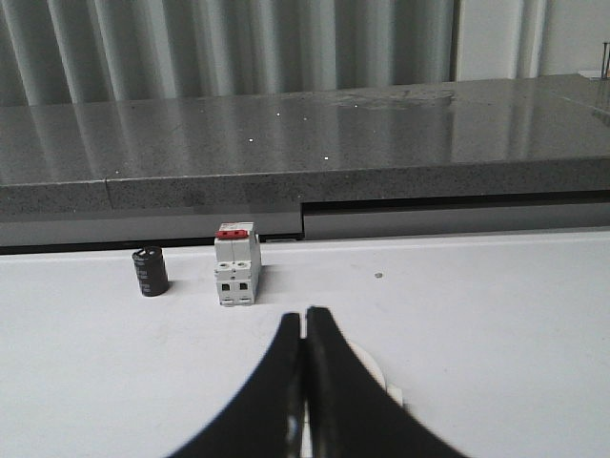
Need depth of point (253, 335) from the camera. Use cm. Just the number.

43.2

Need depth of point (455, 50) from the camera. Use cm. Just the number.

102.2

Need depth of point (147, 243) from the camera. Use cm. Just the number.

61.4

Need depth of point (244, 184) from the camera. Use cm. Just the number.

55.5

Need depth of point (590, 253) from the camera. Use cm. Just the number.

52.2

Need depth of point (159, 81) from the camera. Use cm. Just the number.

105.3

